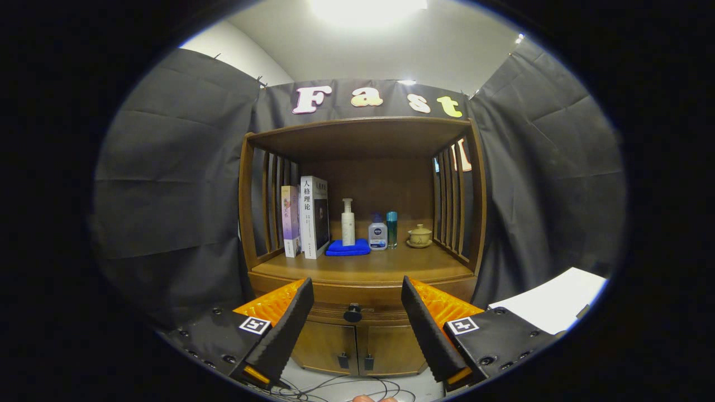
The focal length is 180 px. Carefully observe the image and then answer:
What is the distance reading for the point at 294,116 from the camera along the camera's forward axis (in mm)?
1073

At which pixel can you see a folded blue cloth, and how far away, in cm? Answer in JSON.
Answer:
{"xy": [348, 248], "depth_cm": 53.7}

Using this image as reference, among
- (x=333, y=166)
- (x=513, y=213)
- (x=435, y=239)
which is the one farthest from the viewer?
(x=513, y=213)

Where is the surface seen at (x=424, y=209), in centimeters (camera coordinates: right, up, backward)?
(23.6, -0.3, -66.9)

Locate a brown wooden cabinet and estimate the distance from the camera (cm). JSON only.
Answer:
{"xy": [363, 279], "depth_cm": 36.9}

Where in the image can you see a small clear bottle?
[378,235]

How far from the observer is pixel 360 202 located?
693mm

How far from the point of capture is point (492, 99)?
91.3 centimetres

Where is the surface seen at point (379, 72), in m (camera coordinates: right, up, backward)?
(0.244, 2.245, -1.922)

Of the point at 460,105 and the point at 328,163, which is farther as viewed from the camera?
the point at 460,105

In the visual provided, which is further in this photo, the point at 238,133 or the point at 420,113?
the point at 420,113

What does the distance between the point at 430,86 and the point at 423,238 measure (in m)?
1.621

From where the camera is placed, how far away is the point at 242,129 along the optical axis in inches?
35.23

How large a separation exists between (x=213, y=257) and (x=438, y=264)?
995 mm

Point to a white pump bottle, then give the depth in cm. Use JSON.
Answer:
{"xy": [348, 222], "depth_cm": 59.1}

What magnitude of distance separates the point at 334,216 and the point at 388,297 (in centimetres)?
43.2

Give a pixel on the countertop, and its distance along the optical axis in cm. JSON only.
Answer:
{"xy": [391, 265], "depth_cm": 44.3}

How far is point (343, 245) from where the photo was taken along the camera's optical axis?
21.52 inches

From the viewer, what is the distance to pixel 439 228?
615 mm

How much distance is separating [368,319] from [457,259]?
281 mm

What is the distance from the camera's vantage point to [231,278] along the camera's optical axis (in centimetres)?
72.6

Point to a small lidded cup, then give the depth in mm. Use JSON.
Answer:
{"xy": [419, 235], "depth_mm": 561}

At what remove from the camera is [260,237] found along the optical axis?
2.789ft
